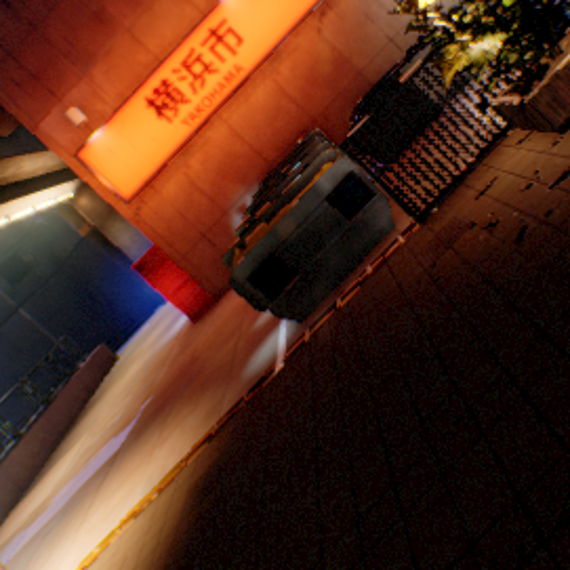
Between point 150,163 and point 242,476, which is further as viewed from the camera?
point 150,163

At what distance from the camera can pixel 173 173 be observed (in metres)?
15.7

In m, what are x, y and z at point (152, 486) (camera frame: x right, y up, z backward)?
(-1.51, -2.25, -8.49)

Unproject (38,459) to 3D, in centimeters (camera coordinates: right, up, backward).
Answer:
(-686, -467, -2065)

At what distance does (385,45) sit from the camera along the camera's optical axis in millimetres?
14778

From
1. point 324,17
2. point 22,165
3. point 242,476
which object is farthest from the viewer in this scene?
point 22,165

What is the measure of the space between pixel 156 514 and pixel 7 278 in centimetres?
3915

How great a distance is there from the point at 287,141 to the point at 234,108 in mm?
1449

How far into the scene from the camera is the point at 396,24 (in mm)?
14645

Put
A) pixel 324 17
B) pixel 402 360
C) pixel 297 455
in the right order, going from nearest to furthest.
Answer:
pixel 402 360 → pixel 297 455 → pixel 324 17

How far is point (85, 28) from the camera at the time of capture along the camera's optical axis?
1483 cm

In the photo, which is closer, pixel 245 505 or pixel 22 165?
pixel 245 505

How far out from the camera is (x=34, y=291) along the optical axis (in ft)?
142

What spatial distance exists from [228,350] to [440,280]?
582 cm

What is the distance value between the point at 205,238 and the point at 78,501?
639cm

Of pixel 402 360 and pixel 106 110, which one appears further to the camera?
pixel 106 110

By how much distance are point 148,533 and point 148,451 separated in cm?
299

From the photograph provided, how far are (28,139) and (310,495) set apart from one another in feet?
65.6

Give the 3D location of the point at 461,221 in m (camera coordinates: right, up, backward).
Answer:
(1.65, 0.61, -6.15)

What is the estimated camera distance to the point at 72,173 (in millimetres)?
27365

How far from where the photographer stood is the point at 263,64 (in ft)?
49.1

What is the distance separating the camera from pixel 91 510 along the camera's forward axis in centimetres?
1043

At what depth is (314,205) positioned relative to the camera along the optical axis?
795cm
